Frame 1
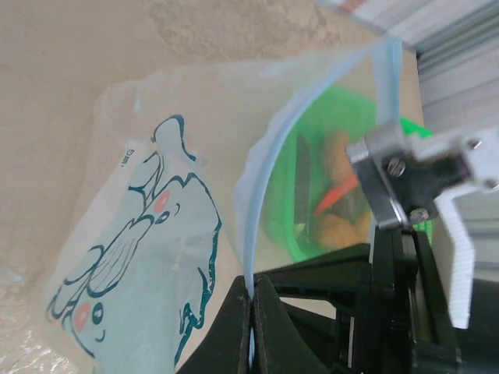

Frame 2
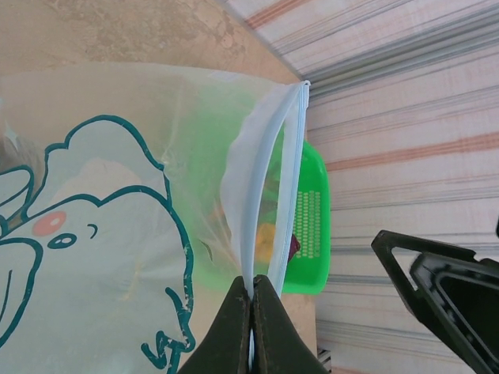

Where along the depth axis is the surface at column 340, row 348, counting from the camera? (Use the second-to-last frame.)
About 145 mm
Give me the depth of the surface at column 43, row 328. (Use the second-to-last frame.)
About 300 mm
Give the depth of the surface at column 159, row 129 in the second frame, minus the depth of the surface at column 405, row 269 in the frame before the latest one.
225 mm
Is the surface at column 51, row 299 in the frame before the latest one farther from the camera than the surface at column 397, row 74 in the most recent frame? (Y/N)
N
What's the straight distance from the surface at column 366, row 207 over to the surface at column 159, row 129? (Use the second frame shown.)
About 590 mm
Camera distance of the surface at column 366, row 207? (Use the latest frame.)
About 780 mm
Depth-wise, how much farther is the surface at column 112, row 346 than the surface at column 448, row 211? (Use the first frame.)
About 215 mm
